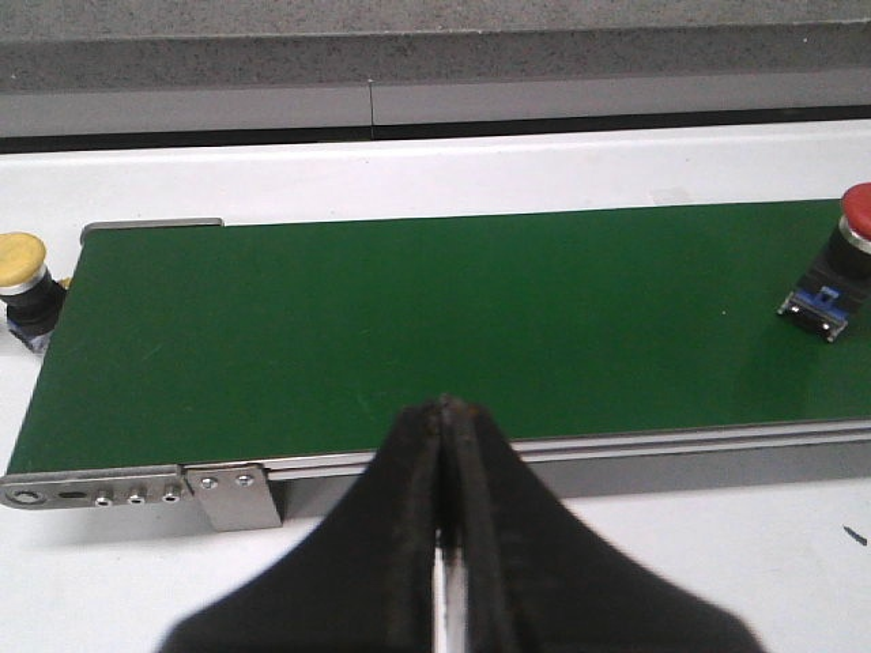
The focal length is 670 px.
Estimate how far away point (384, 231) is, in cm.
38.6
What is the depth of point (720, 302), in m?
0.36
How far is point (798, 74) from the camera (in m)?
0.53
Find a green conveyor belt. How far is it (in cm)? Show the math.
Location: (210, 343)
Edge pixels: (49, 352), (773, 311)
Span in the image = sqrt((773 - 49)^2 + (352 - 311)^2) = 725 px
Physical span: about 36.8 cm
Depth = focal length * physical span / span in the image = 670 * 36.8 / 725 = 34.0 cm
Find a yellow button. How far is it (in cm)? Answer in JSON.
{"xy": [22, 250], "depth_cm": 36.2}
